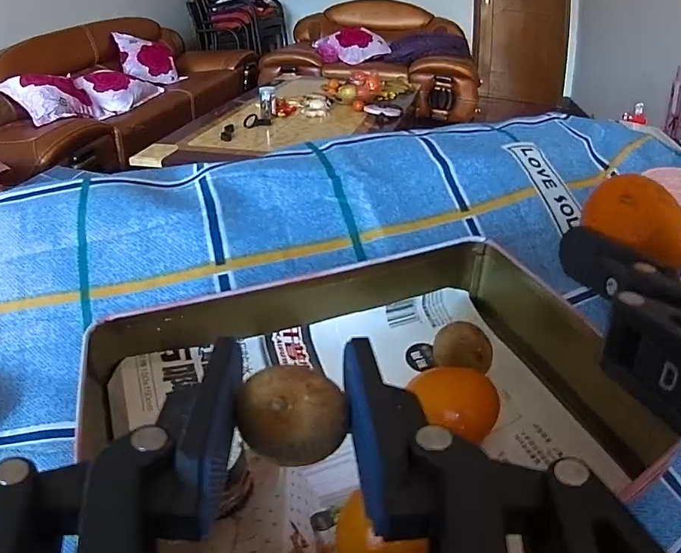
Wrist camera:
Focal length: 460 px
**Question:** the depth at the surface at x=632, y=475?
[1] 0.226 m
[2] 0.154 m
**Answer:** 2

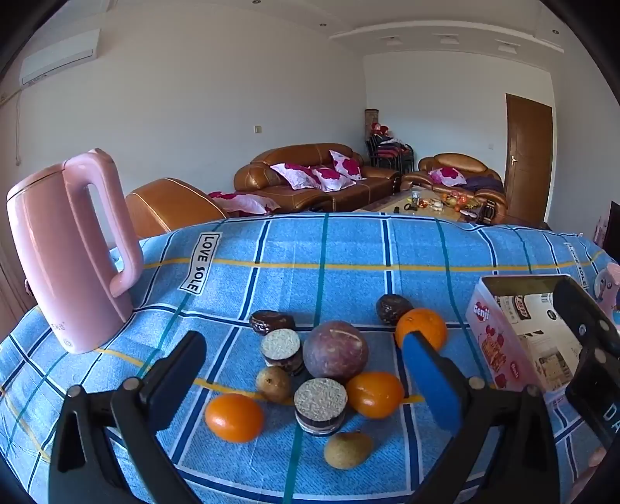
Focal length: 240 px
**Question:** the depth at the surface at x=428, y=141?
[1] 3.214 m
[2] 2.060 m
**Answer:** 1

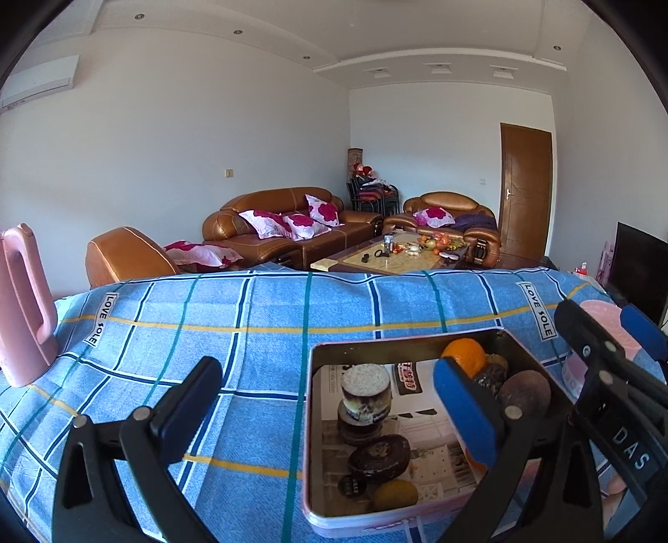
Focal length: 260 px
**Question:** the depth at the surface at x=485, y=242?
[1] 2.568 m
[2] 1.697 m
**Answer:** 1

